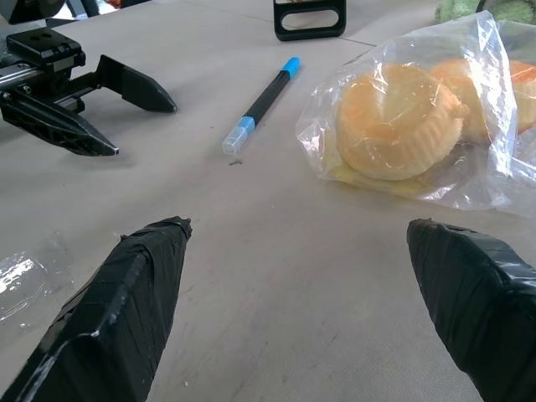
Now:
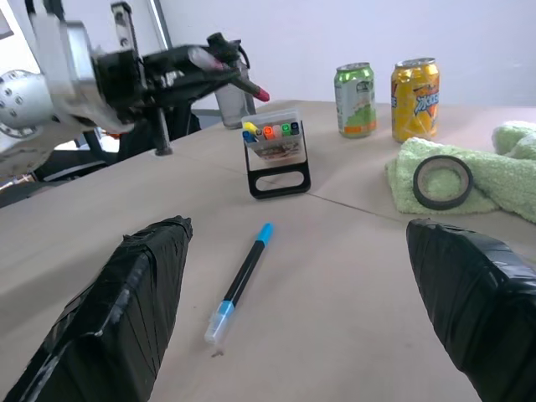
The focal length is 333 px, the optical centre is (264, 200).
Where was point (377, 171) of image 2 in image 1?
[427, 21]
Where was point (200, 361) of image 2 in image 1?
[217, 167]
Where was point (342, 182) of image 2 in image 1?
[382, 29]
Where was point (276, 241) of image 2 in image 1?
[302, 76]
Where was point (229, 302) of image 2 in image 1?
[250, 118]
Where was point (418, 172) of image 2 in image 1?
[484, 1]
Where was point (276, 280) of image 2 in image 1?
[302, 107]
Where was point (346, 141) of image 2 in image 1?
out of view
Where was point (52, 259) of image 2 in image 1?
hidden
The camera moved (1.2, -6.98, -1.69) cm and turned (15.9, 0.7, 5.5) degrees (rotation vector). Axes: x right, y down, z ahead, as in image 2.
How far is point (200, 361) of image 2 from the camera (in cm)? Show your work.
In image 1: (217, 167)
Lens distortion: small
Without the rotation = (217, 167) rotated by (-15.9, -0.7, -5.5) degrees = (214, 265)
Disparity in y = 265 − 361 = -96 px
Pixels from centre = 265 − 200 = 65 px
Depth = (focal length × move down − pixels from centre × move ahead) / disparity = (333 × (-6.98) − 65 × (-1.69)) / (-96) = (-2324.34 − (-109.85)) / (-96) = -2214.49 / (-96) = 23.1 cm
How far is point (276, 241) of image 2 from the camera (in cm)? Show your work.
In image 1: (302, 76)
Lens distortion: small
Without the rotation = (302, 76) rotated by (-15.9, -0.7, -5.5) degrees = (289, 171)
Disparity in y = 171 − 241 = -70 px
Pixels from centre = 171 − 200 = -29 px
Depth = (focal length × move down − pixels from centre × move ahead) / disparity = (333 × (-6.98) − (-29) × (-1.69)) / (-70) = (-2324.34 − 49.01) / (-70) = -2373.35 / (-70) = 33.9 cm
